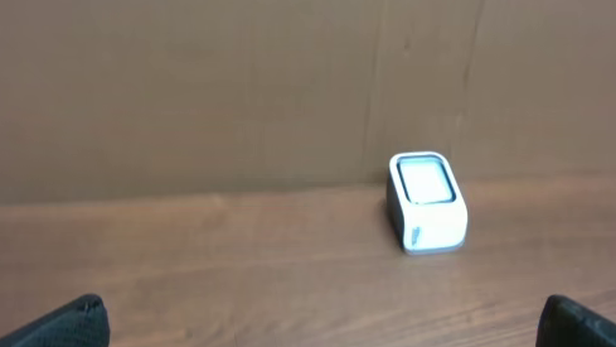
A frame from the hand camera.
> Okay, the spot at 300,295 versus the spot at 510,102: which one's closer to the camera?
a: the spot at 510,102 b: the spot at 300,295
b
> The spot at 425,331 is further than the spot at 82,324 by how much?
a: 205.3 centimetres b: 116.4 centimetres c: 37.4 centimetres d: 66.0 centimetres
c
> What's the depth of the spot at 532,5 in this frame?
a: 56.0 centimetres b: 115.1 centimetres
a
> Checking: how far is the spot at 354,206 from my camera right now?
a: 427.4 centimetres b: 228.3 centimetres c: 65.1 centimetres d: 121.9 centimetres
c
